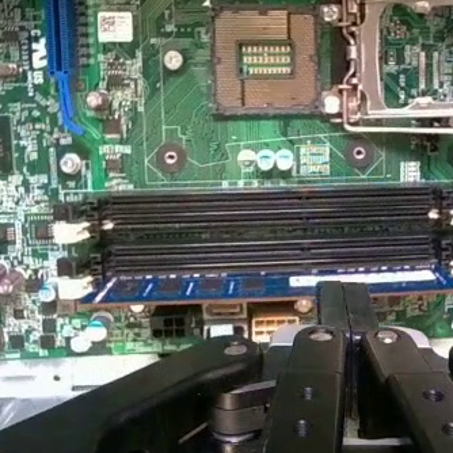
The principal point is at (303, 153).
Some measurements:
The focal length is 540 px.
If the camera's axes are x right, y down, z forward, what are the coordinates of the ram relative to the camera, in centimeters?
(-3.6, 5.0, 20.1)

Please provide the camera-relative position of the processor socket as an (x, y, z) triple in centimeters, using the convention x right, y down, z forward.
(-1.5, -3.7, 21.1)

